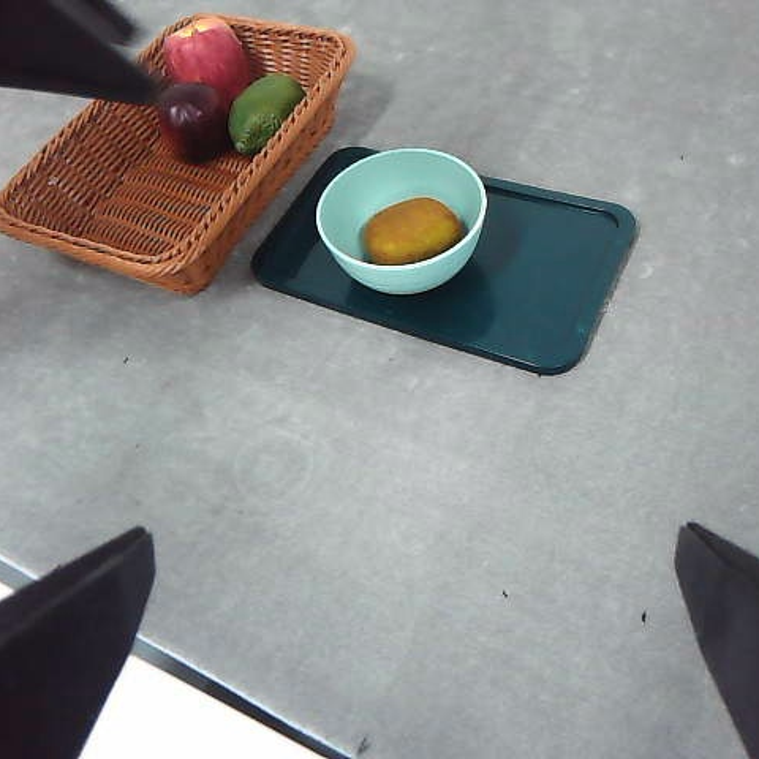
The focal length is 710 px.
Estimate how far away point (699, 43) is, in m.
0.654
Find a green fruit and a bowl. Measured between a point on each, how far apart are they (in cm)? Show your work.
Green fruit: at (263, 111), depth ≈ 58.0 cm
Bowl: at (356, 188), depth ≈ 53.3 cm
Difference across the image ≈ 10.9 cm
Depth difference = 58.0 - 53.3 = 4.7 cm
Straight-line distance = sqrt(difference across the image^2 + depth difference^2) = sqrt(10.9^2 + 4.7^2) = 11.9 cm
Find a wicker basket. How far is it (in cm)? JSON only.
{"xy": [135, 196], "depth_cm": 61.6}
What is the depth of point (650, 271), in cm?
51.5
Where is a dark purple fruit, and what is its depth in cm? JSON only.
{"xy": [192, 116], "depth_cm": 58.5}
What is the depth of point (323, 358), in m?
0.507
